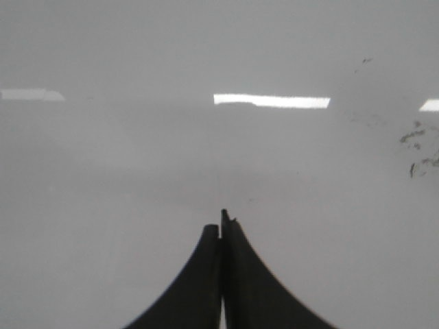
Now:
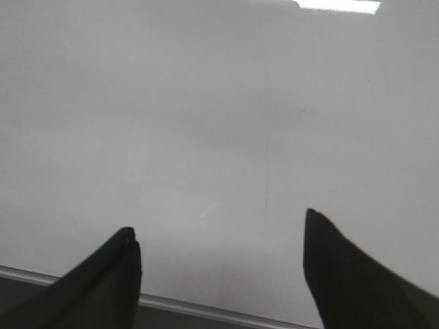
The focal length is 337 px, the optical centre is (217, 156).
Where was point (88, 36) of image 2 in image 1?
[69, 155]
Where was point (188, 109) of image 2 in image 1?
[154, 207]
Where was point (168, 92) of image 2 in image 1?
[137, 194]
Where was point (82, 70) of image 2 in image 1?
[63, 182]
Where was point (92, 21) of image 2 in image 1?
[74, 143]
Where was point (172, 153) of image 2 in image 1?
[142, 247]
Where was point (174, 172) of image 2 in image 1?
[145, 264]
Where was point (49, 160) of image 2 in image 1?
[28, 264]
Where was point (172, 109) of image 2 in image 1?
[141, 208]
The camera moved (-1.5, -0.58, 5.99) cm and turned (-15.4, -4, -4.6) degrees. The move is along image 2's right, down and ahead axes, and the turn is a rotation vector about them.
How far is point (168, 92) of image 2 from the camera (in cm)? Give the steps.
Match in image 1: (137, 194)
Lens distortion: small
Corrected for the turn = (137, 194) rotated by (15.4, 4, 4.6) degrees = (162, 97)
Disparity in x = 162 - 168 = -6 px, too small to triangulate
Estimated depth ≈ 30.0 cm
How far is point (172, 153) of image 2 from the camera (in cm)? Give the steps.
Match in image 1: (142, 247)
Lens distortion: small
Corrected for the turn = (142, 247) rotated by (15.4, 4, 4.6) degrees = (165, 149)
Disparity in x = 165 - 172 = -7 px, too small to triangulate
Estimated depth ≈ 32.4 cm
